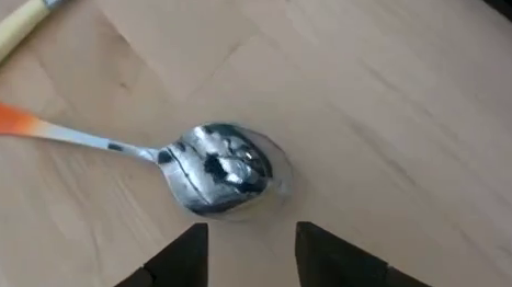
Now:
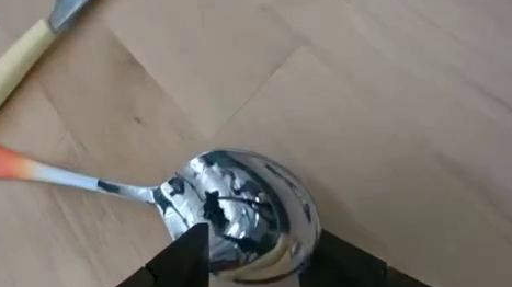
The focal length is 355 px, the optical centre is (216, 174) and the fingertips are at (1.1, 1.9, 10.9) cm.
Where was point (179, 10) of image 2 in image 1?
out of view
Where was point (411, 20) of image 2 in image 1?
[333, 20]
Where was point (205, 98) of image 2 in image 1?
[180, 69]
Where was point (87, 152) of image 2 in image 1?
[77, 112]
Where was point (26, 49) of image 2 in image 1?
[22, 21]
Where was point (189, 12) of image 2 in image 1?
[167, 0]
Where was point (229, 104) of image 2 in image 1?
[198, 75]
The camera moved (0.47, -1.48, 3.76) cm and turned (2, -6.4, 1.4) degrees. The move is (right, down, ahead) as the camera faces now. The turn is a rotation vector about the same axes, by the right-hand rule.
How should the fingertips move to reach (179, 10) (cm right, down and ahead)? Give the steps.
Match in image 1: out of view, so can't triangulate
Depth by eye: about 13.9 cm
Right of the camera = (x - centre x) * depth / focal length = (179 - 216) * 13.9 / 355 = -1.4 cm
Down from the camera = (y - centre y) * depth / focal length = (10 - 174) * 13.9 / 355 = -6.4 cm
From the fingertips = (right, down, depth) - fingertips = (-1.4, -6.4, 13.9) - (1.1, 1.9, 10.9) = (-2.5, -8.3, 3.0) cm
Between the fingers? no
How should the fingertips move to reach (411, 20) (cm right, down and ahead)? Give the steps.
Match in image 1: (333, 20)
Lens distortion: small
With the camera's turn undone = (333, 20) rotated by (-2, 6.4, -1.4) degrees = (373, 25)
Disparity in x = 373 - 411 = -38 px
Pixels from centre = 373 - 216 = 157 px
Depth = (focal length * move right - pixels from centre * move ahead) / disparity = (355 * 0.47 - 157 * 3.76) / (-38) = (166.85 - 590.32) / (-38) = -423.47 / (-38) = 11.1 cm
Right of the camera = (x - centre x) * depth / focal length = (411 - 216) * 11.1 / 355 = 6.1 cm
Down from the camera = (y - centre y) * depth / focal length = (20 - 174) * 11.1 / 355 = -4.8 cm
From the fingertips = (right, down, depth) - fingertips = (6.1, -4.8, 11.1) - (1.1, 1.9, 10.9) = (5.0, -6.7, 0.2) cm
Between the fingers? no
